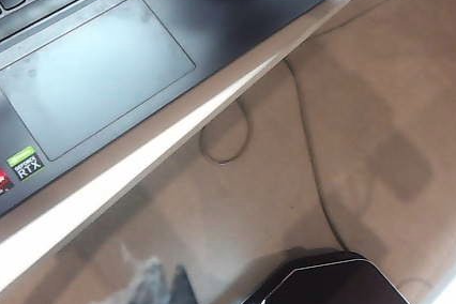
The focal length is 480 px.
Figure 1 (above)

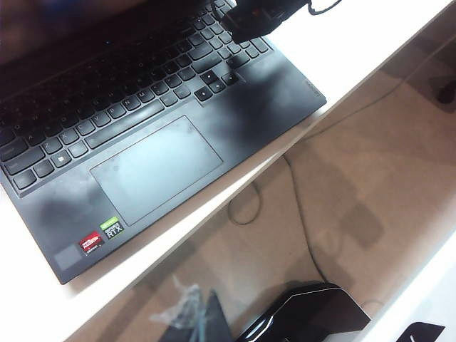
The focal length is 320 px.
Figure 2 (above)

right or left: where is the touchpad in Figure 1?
left
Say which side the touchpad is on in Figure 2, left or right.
left
